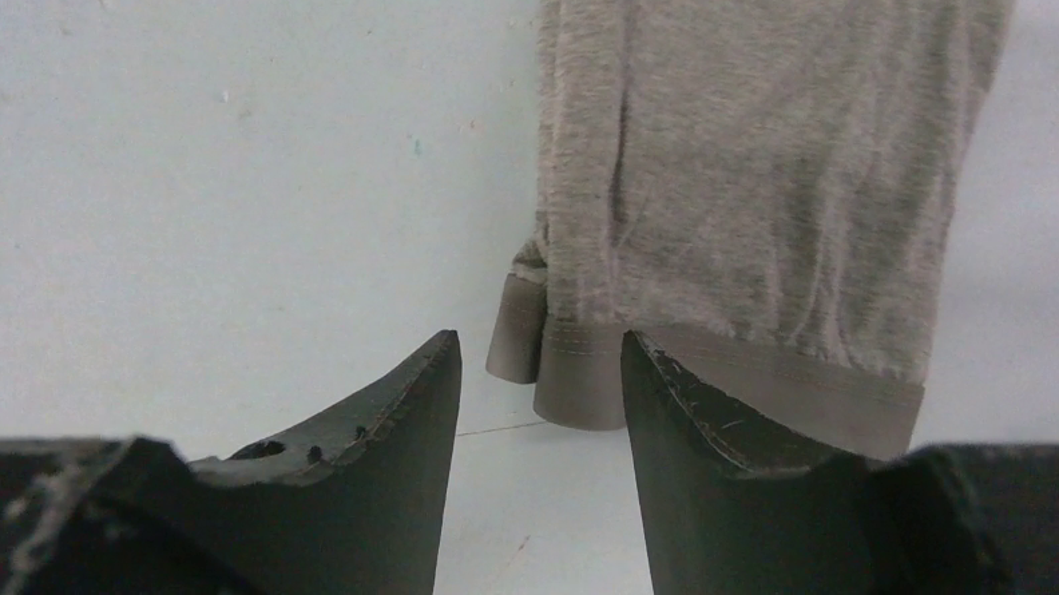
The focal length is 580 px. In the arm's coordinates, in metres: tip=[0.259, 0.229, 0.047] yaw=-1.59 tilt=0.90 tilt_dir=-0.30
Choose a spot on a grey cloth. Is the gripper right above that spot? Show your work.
Grey cloth: pixel (768, 79)
Where the gripper would land: (514, 332)
Offset right in the image ≈ 0.088 m
Offset up in the image ≈ 0.083 m
Image right, in the arm's axes = (cos(yaw), sin(yaw)) = (cos(-1.59), sin(-1.59)) = (-0.019, -1.000)
Image up, in the arm's axes = (-sin(yaw), cos(yaw)) = (1.000, -0.019)
Move = offset right · image right + offset up · image up = 0.088 · (-0.019, -1.000) + 0.083 · (1.000, -0.019) = (0.081, -0.090) m
Goal = tip + move = (0.259, 0.229) + (0.081, -0.090) = (0.340, 0.139) m
Distance to move = √(0.081² + (-0.090)²) = 0.121 m
Lined up (within 0.02 m)? 0.121 ≥ 0.02, so no
